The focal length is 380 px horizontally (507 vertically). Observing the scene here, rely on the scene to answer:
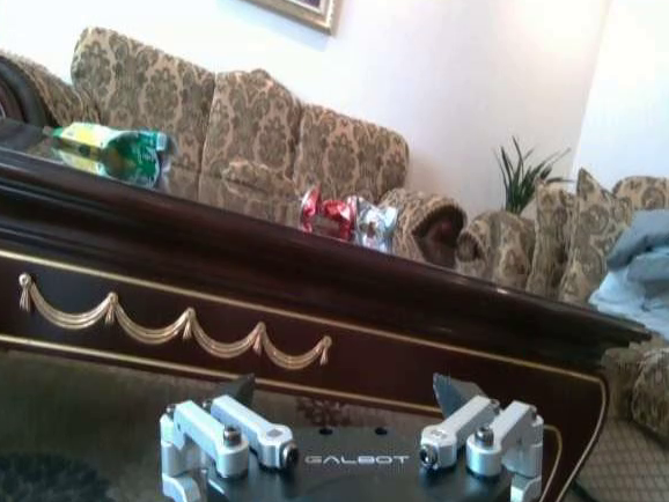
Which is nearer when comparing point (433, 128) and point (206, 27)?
point (206, 27)

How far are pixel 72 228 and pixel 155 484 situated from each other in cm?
53.3

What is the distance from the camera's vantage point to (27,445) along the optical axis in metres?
0.829

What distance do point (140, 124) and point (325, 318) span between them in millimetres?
1928

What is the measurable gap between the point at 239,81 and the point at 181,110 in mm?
371

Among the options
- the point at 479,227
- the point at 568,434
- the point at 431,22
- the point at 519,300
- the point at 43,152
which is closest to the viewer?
the point at 43,152

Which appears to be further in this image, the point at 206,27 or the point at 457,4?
the point at 457,4

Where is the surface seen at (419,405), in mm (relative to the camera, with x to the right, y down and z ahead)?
(158, 215, 696)

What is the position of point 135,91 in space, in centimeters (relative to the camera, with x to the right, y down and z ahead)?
(-112.7, -67.8, 211.0)

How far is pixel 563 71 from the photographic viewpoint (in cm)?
310.7

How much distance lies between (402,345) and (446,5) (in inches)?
106.66

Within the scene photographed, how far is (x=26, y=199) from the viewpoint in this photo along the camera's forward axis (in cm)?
49.0

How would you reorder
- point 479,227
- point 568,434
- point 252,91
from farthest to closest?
1. point 252,91
2. point 479,227
3. point 568,434

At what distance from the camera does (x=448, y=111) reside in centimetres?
292.4

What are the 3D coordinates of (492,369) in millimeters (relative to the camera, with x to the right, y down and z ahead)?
(304, 171, 724)

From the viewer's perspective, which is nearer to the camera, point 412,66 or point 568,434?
point 568,434

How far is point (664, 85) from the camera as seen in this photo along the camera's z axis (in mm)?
2620

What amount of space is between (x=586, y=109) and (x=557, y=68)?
1.227 feet

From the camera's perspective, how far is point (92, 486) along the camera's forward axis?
0.788 meters

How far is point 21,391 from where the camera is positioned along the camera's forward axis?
3.176 feet

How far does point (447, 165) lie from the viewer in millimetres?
2974

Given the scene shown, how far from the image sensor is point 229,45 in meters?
2.506

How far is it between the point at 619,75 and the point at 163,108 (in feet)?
10.792
